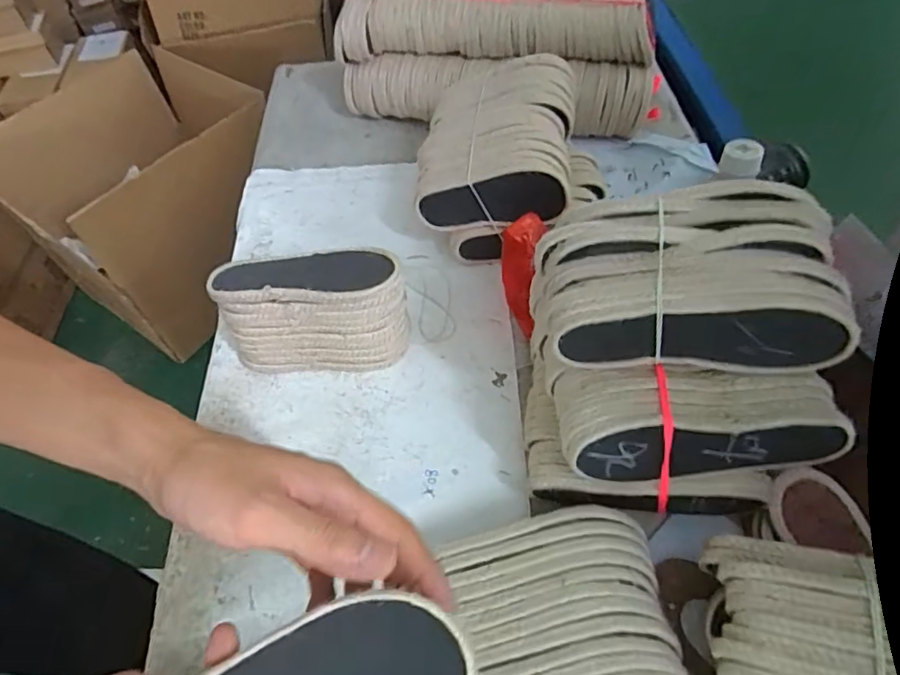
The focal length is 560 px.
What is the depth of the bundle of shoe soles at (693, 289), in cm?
38.0
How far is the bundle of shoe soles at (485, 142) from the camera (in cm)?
62.1
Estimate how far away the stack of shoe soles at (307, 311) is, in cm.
54.1
